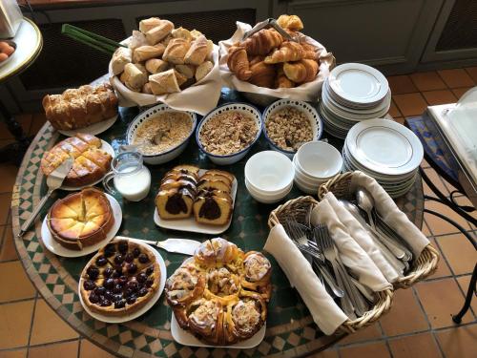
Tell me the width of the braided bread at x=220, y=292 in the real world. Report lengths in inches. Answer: 9.9 inches
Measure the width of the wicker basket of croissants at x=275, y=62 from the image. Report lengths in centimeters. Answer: 33.8 centimeters
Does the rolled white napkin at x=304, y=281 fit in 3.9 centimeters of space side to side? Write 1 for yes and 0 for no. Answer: 0
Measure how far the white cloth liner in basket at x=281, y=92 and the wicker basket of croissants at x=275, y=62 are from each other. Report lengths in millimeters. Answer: 89 millimeters
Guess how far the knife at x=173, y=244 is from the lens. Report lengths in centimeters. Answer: 154.3 centimeters
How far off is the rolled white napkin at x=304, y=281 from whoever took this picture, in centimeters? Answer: 135.6 centimeters
